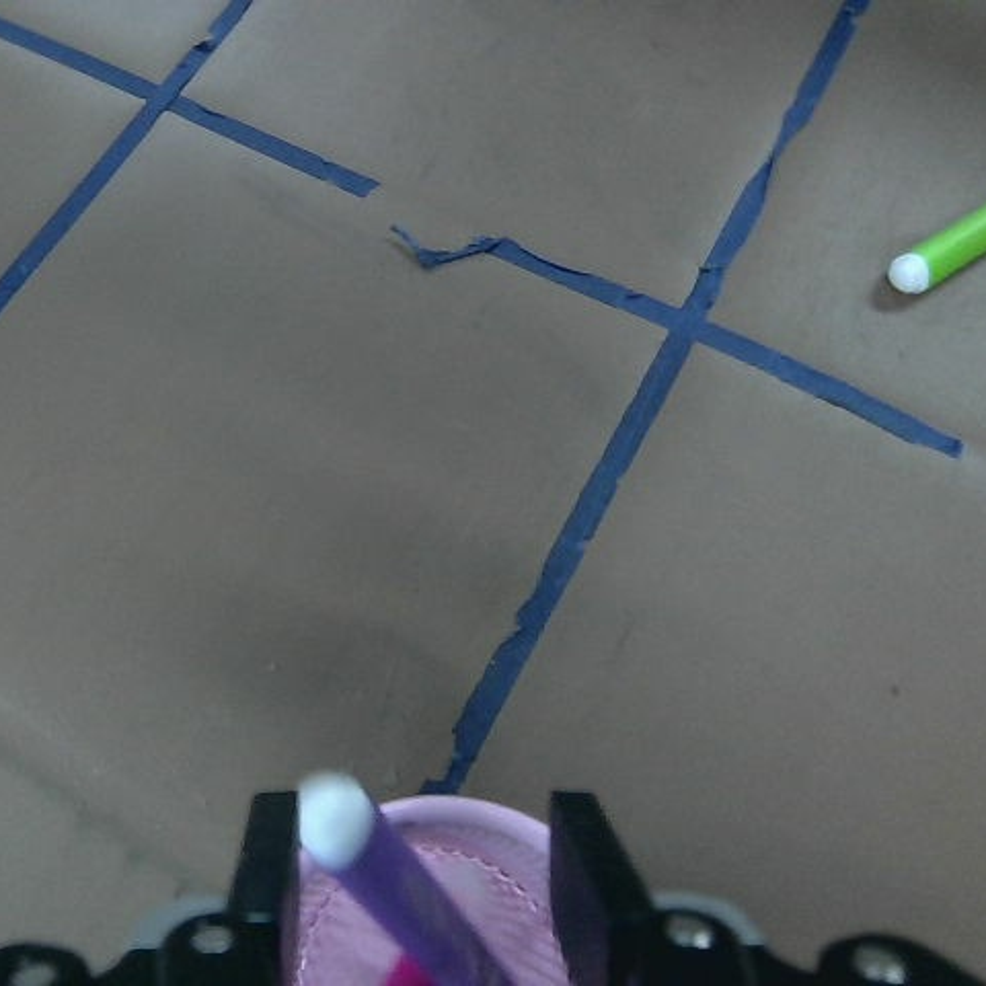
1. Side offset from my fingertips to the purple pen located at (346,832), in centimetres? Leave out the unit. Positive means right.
-1.5
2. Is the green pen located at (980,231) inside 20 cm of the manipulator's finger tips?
No.
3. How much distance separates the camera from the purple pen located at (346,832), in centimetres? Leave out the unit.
18.3
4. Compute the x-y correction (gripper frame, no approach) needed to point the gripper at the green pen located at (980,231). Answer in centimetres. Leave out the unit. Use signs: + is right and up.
(21.8, 13.5)
